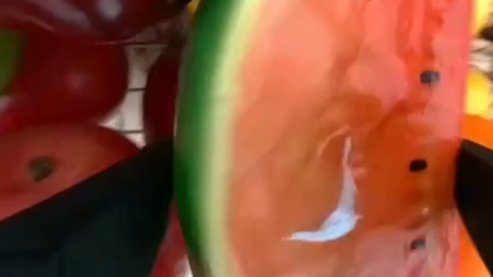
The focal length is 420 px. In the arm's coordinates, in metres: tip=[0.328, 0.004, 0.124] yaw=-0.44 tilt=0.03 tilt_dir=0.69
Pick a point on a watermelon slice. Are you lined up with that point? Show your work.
Watermelon slice: pixel (334, 105)
Spot straight below the gripper: (320, 151)
Error right in the picture ≈ -0.002 m
Error up in the picture ≈ 0.025 m
Picture right, in the arm's axes = (cos(yaw), sin(yaw)) = (cos(-0.44), sin(-0.44)) = (0.905, -0.426)
Picture up, in the arm's axes = (-sin(yaw), cos(yaw)) = (0.426, 0.905)
Move = error right · picture right + error up · picture up = -0.002 · (0.905, -0.426) + 0.025 · (0.426, 0.905) = (0.009, 0.023) m
Target = tip + move = (0.328, 0.004) + (0.009, 0.023) = (0.337, 0.027) m
Distance to move = √(0.009² + 0.023²) = 0.025 m
Lined up (within 0.02 m)? 0.025 ≥ 0.02, so no
